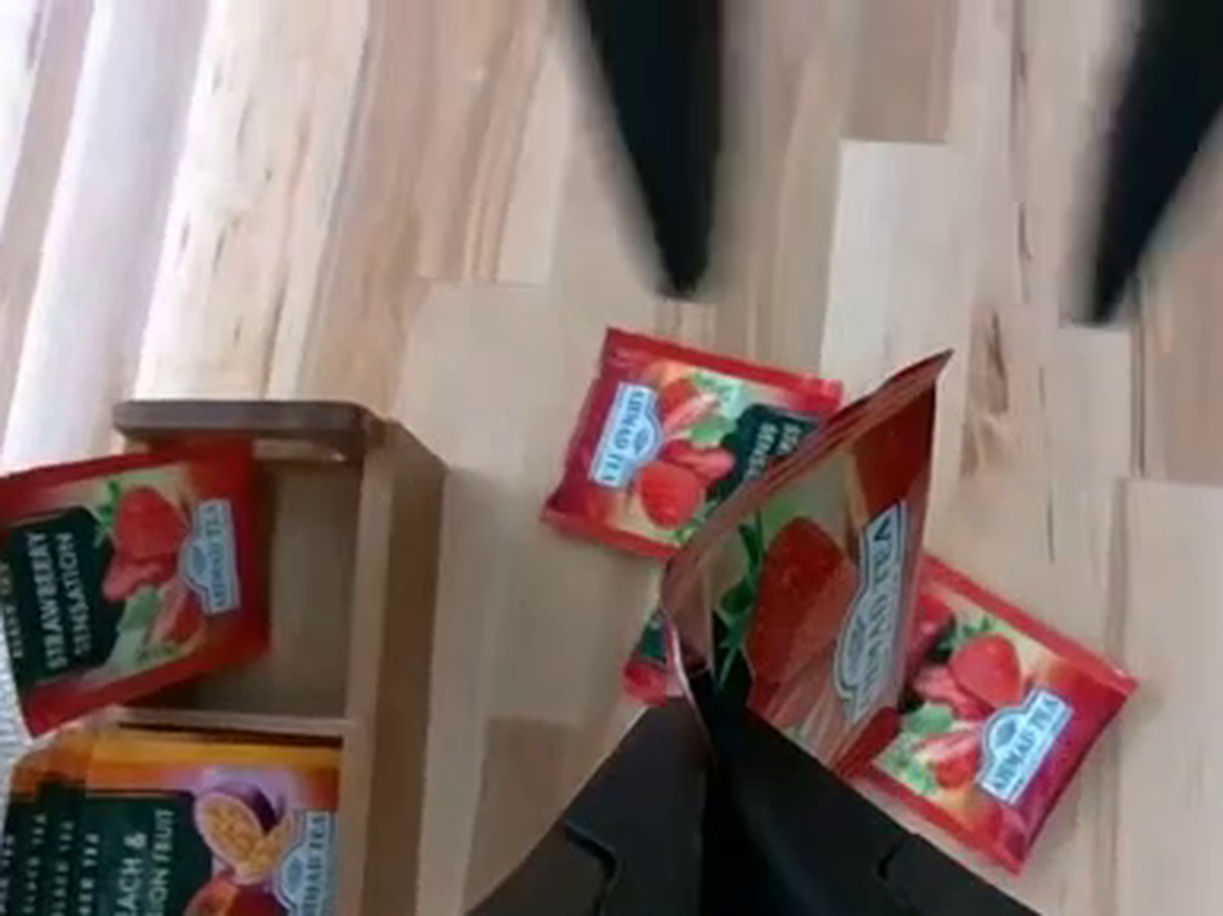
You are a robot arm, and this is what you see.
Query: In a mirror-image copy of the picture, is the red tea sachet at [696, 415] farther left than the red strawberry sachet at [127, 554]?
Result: Yes
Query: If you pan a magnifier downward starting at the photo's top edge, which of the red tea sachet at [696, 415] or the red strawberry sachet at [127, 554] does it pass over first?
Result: The red tea sachet
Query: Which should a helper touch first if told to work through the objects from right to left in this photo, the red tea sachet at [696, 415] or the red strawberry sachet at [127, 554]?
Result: The red tea sachet
